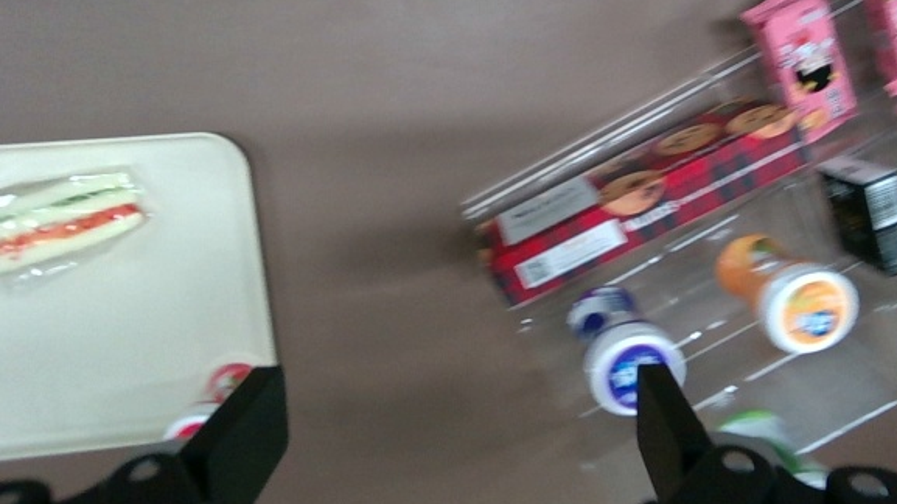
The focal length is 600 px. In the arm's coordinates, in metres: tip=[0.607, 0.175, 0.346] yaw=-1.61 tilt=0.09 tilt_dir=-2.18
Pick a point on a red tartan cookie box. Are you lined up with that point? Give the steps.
Red tartan cookie box: at (737, 147)
Spot straight below the gripper: (461, 154)
Gap right in the image ≈ 0.186 m
Gap up in the image ≈ 0.017 m
Image right, in the arm's axes = (cos(yaw), sin(yaw)) = (cos(-1.61), sin(-1.61)) = (-0.039, -0.999)
Image up, in the arm's axes = (-sin(yaw), cos(yaw)) = (0.999, -0.039)
Move = gap right × image right + gap up × image up = 0.186 × (-0.039, -0.999) + 0.017 × (0.999, -0.039) = (0.010, -0.186) m
Target = tip + move = (0.607, 0.175) + (0.010, -0.186) = (0.617, -0.011) m
Distance to move = √(0.010² + (-0.186)²) = 0.186 m
Lined up (within 0.02 m)? 0.186 ≥ 0.02, so no
